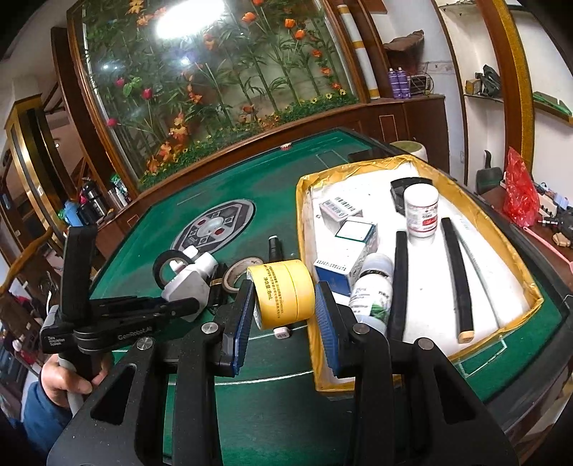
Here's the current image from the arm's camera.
What distance is point (163, 313) from the camera at?
Somewhere near 196 mm.
Find the depth of point (268, 321).
About 122 mm from the camera.
Say the depth of point (251, 173).
The depth is 592 mm.
How much more distant from the viewpoint is point (266, 75) than point (355, 226)?
Point (266, 75) is farther by 928 mm.
How far is point (412, 138) from where the picture was taken?
About 1182 mm.
What distance separates point (287, 370) from the camera?
Roughly 154 mm from the viewpoint.
